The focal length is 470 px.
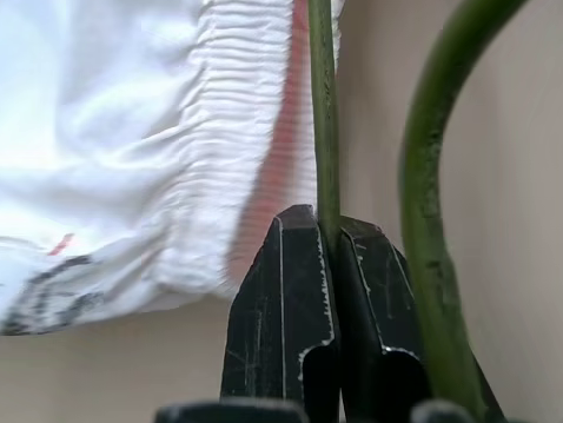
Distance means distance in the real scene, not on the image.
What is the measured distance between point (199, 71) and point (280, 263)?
0.257ft

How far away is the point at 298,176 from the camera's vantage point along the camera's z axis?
0.112m

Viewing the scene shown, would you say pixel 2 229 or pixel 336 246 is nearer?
pixel 336 246

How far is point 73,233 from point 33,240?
0.016 metres

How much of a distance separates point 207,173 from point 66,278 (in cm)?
5.8

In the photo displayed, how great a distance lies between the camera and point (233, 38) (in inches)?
4.91

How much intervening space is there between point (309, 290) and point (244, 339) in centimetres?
1.1

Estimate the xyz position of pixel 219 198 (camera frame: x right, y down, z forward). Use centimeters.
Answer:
(-1.5, -0.3, 11.4)

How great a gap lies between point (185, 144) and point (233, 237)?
0.030 metres

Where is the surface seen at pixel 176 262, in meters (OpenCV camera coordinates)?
(-0.027, 0.013, 0.122)

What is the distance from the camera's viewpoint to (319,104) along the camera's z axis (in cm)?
8.3

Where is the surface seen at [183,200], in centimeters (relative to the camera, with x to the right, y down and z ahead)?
(-2.4, -0.3, 11.6)

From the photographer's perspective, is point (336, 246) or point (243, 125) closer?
point (336, 246)

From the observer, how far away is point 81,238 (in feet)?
0.445

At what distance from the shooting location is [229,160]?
4.51 inches

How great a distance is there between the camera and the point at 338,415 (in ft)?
0.207

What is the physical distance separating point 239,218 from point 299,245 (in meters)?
0.041

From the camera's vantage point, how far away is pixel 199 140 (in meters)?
0.122

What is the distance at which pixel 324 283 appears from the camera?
0.219 feet

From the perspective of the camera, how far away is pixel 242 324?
2.51 inches

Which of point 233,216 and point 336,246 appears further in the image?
point 233,216
